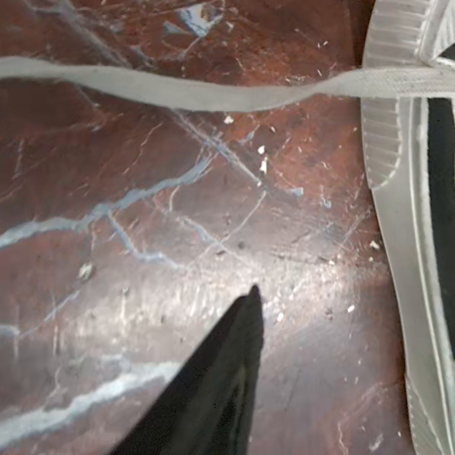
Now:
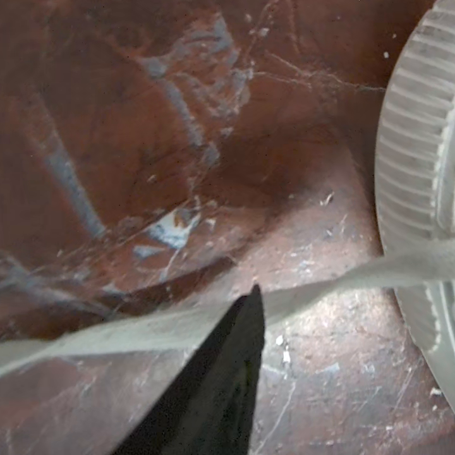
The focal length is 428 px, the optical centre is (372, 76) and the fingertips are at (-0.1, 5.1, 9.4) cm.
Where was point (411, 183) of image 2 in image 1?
[403, 24]
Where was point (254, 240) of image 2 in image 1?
[260, 55]
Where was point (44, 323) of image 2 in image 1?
[75, 57]
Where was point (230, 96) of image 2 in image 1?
out of view
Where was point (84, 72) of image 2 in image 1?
out of view
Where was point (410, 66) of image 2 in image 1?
out of view
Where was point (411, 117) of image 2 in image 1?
out of view
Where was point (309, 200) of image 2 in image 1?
[310, 39]
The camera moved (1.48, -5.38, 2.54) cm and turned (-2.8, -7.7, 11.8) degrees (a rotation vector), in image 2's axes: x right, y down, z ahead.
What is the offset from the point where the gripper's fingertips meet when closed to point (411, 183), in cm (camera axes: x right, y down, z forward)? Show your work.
Match in image 1: (403, 24)
Lens distortion: small
Without the rotation = (403, 24) rotated by (2.8, 7.7, -11.8) degrees = (448, -10)
Shift in y = -10 - 183 = -193 px
Pixels from centre = -10 - 76 = -86 px
Depth = (focal length * move down - pixels from centre * move ahead) / shift = (428 * (-5.38) - (-86) * 2.54) / (-193) = (-2302.64 - (-218.44)) / (-193) = -2084.2 / (-193) = 10.8 cm
Right of the camera: about 1.0 cm
Down from the camera: about 2.5 cm
From the fingertips = (right, down, depth) - fingertips = (1.0, 2.5, 10.8) - (-0.1, 5.1, 9.4) = (1.1, -2.6, 1.4) cm
Between the fingers? no
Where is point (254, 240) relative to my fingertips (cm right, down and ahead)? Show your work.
Match in image 1: (260, 55)
Lens distortion: small
Without the rotation = (260, 55) rotated by (2.8, 7.7, -11.8) degrees = (315, 52)
Shift in y = 52 - 240 = -188 px
Pixels from centre = 52 - 76 = -24 px
Depth = (focal length * move down - pixels from centre * move ahead) / shift = (428 * (-5.38) - (-24) * 2.54) / (-188) = (-2302.64 - (-60.96)) / (-188) = -2241.68 / (-188) = 11.9 cm
Right of the camera: about -3.3 cm
Down from the camera: about 4.3 cm
From the fingertips = (right, down, depth) - fingertips = (-3.3, 4.3, 11.9) - (-0.1, 5.1, 9.4) = (-3.2, -0.8, 2.5) cm
Between the fingers? no
